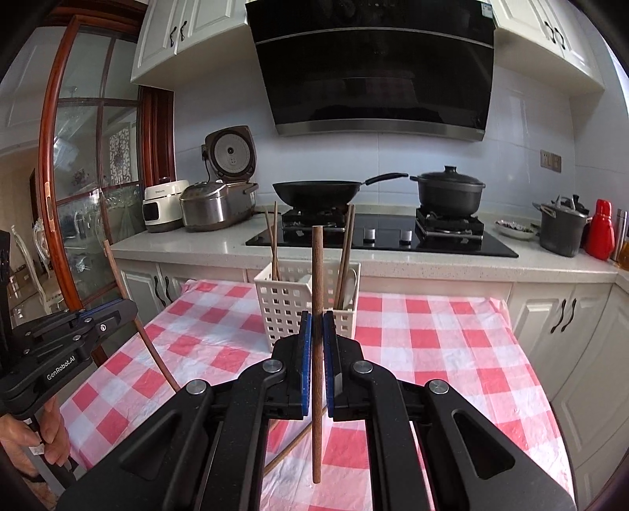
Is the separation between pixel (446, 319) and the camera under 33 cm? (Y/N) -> N
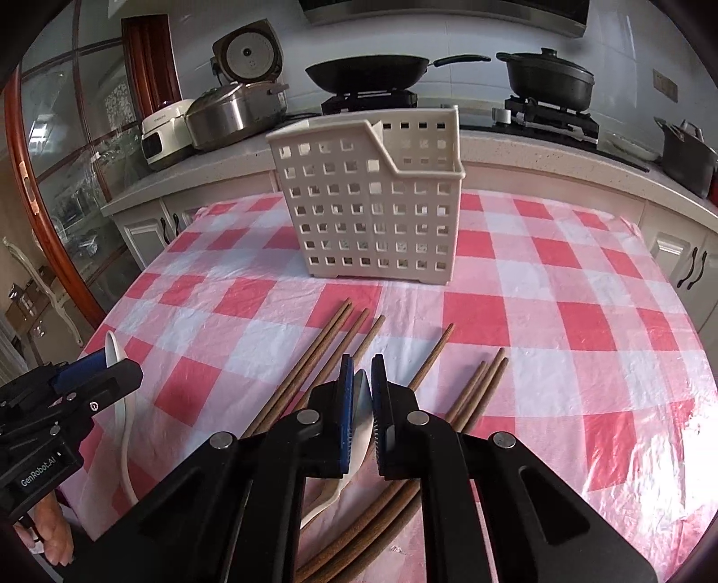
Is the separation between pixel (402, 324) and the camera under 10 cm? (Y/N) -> N
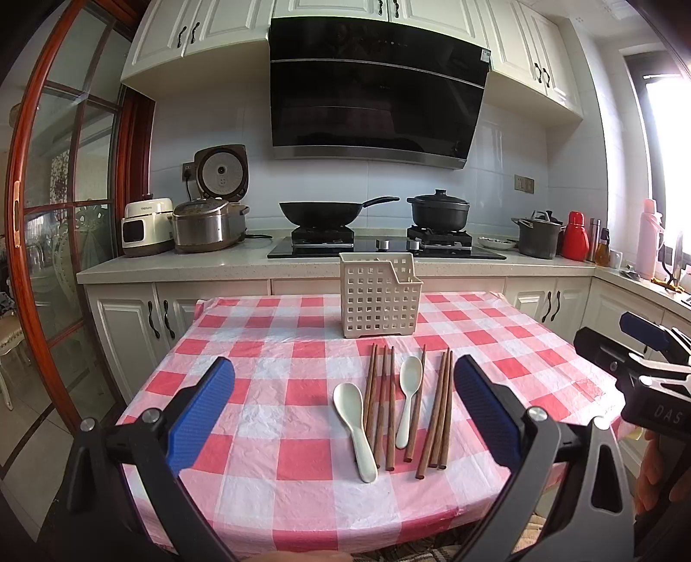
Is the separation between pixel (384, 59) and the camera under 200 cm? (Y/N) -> Y
